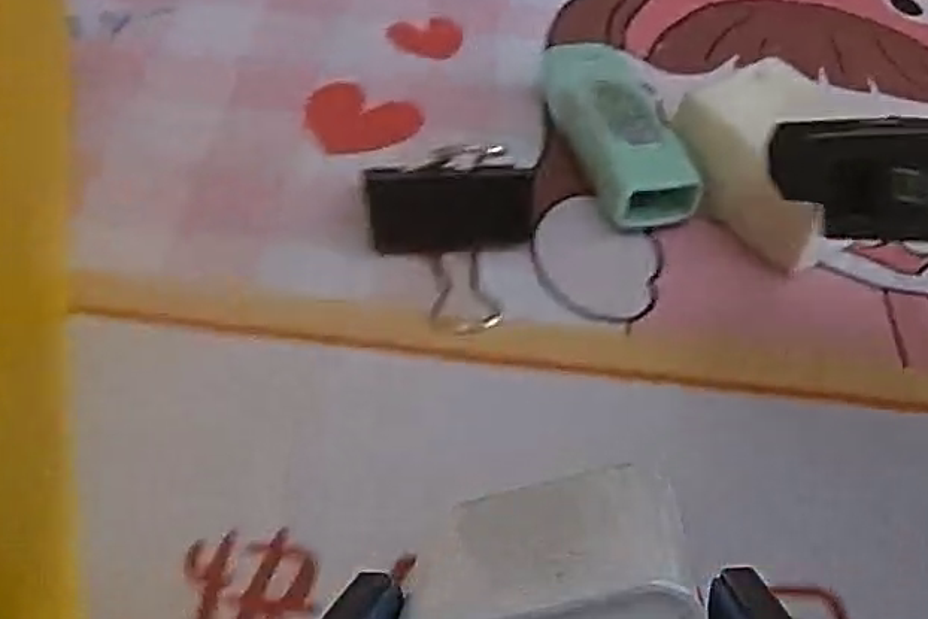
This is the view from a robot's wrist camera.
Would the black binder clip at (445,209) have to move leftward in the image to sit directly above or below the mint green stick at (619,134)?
no
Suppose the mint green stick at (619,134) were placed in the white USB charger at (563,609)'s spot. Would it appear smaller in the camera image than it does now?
no
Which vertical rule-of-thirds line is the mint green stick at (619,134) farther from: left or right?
left
